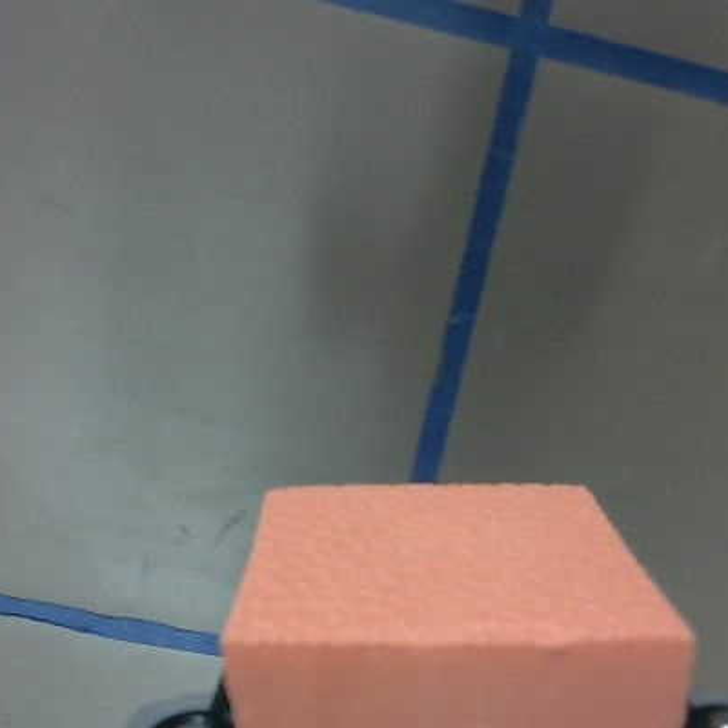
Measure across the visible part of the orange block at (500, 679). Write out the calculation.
True size ~ 5.8 cm
Endpoints: (226, 679), (688, 679)
Size in the image = 688 - 226 = 462 px
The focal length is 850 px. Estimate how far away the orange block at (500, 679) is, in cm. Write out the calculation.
Depth = focal length * true size / size in the image = 850 * 5.8 / 462 = 10.7 cm
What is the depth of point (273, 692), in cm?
10.8
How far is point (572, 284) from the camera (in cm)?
30.2
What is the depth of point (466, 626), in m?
0.109
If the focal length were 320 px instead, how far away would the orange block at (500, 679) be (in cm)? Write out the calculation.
Depth = focal length * true size / size in the image = 320 * 5.8 / 462 = 4.0 cm
